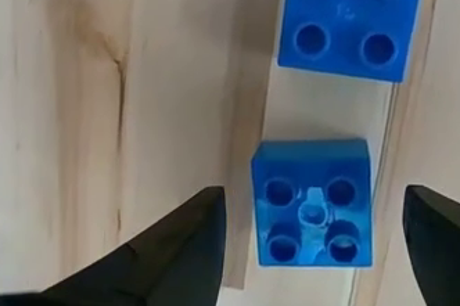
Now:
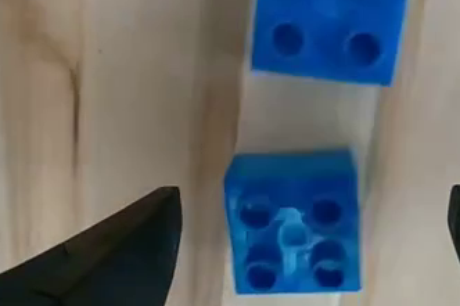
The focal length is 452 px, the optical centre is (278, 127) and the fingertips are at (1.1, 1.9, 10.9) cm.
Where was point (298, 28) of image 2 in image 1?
[321, 29]
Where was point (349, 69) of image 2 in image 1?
[365, 67]
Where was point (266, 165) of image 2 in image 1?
[289, 151]
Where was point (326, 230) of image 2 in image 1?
[341, 210]
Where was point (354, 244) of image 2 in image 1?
[366, 223]
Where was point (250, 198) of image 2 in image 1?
[274, 180]
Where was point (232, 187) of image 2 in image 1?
[258, 170]
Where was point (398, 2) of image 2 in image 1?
[410, 8]
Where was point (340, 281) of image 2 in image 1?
[353, 257]
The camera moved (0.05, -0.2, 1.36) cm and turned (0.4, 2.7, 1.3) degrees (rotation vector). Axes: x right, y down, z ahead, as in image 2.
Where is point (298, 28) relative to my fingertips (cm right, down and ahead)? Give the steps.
Match in image 1: (321, 29)
Lens distortion: small
With the camera's turn undone = (321, 29) rotated by (-0.4, -2.7, -1.3) degrees = (297, 32)
Disparity in y = 32 - 28 = 4 px, too small to triangulate
Depth by eye: about 9.2 cm
Right of the camera = (x - centre x) * depth / focal length = (298 - 278) * 9.2 / 452 = 0.4 cm
Down from the camera = (y - centre y) * depth / focal length = (28 - 127) * 9.2 / 452 = -2.0 cm
From the fingertips = (right, down, depth) - fingertips = (0.4, -2.0, 9.2) - (1.1, 1.9, 10.9) = (-0.7, -3.9, -1.7) cm
If I closed now, would that point be between the fingertips? no
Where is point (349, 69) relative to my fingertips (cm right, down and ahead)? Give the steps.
Match in image 1: (365, 67)
Lens distortion: small
With the camera's turn undone = (365, 67) rotated by (-0.4, -2.7, -1.3) degrees = (342, 69)
Disparity in x = 342 - 349 = -7 px, too small to triangulate
Depth by eye: about 9.6 cm
Right of the camera = (x - centre x) * depth / focal length = (349 - 278) * 9.6 / 452 = 1.5 cm
Down from the camera = (y - centre y) * depth / focal length = (69 - 127) * 9.6 / 452 = -1.2 cm
From the fingertips = (right, down, depth) - fingertips = (1.5, -1.2, 9.6) - (1.1, 1.9, 10.9) = (0.4, -3.1, -1.3) cm
If I closed now, would that point be between the fingertips? no
